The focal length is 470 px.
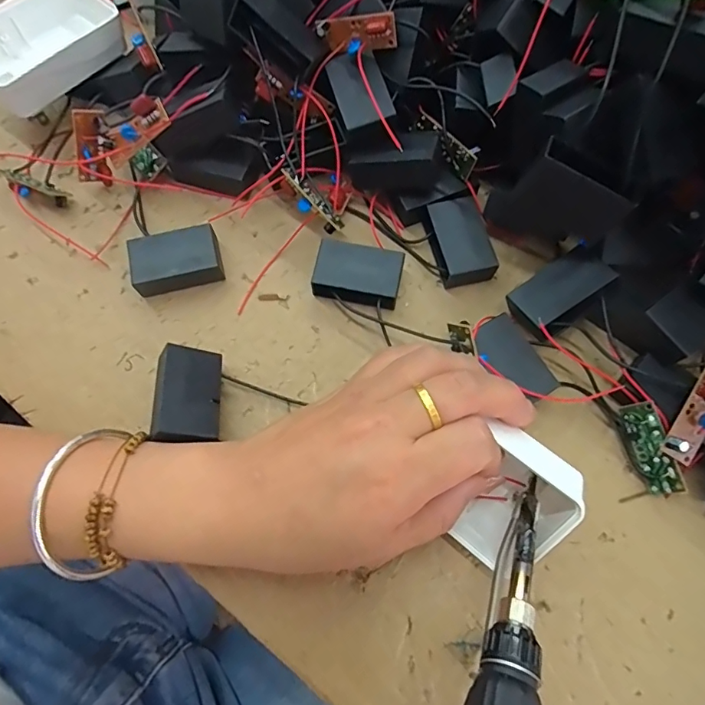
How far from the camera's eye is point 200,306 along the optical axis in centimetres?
27.2

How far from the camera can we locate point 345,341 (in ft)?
0.868

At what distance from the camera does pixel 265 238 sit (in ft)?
0.939

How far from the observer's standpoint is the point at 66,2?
0.302 metres

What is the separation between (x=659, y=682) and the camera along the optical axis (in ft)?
0.691

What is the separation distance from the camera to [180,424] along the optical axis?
0.709 feet

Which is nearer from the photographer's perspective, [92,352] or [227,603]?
[227,603]

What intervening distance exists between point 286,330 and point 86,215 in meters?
0.148

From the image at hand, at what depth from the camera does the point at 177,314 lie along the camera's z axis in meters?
0.270

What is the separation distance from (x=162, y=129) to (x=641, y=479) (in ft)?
1.028

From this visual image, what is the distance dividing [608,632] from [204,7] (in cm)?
38.8

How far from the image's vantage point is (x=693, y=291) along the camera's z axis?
0.234 metres

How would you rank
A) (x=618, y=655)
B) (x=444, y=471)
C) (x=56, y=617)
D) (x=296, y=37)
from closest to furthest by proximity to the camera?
(x=444, y=471) < (x=618, y=655) < (x=296, y=37) < (x=56, y=617)

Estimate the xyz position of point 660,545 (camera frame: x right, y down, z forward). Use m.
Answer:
(0.149, 0.094, 0.229)

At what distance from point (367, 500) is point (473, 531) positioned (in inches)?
3.18

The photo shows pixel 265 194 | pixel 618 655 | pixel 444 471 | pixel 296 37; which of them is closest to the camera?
pixel 444 471

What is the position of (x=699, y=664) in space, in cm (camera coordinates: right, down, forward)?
(15.5, 14.0, 21.2)

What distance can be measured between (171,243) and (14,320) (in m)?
0.099

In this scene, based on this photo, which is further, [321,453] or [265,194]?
[265,194]

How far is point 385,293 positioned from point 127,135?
166 millimetres

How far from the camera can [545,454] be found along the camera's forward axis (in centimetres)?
19.7

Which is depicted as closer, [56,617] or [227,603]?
[227,603]

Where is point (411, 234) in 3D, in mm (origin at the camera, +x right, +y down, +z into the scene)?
(35, -71, 286)
